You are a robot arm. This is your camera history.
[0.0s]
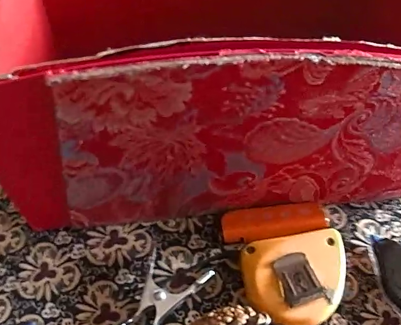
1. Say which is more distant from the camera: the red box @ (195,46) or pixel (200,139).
pixel (200,139)
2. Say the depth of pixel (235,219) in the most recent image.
about 231 mm
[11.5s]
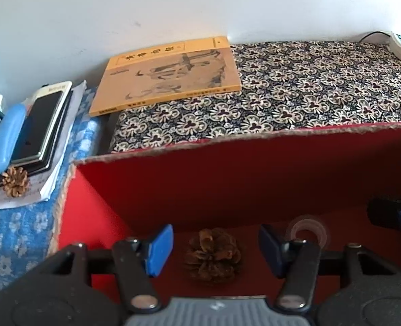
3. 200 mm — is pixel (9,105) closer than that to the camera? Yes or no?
no
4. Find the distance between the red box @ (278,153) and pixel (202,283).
about 132 mm
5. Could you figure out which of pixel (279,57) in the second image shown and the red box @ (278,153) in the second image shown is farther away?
pixel (279,57) in the second image shown
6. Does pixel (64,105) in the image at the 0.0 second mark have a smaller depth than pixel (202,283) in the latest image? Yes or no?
yes
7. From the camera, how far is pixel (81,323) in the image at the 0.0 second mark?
about 198 mm
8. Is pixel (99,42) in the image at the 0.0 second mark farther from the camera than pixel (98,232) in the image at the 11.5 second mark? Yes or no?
yes
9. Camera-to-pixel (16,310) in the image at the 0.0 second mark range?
about 201 mm
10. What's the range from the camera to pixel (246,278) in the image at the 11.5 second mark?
about 199 mm
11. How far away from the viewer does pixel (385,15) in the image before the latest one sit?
about 262 mm
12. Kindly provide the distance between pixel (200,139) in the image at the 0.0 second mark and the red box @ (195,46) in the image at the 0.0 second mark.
about 50 mm
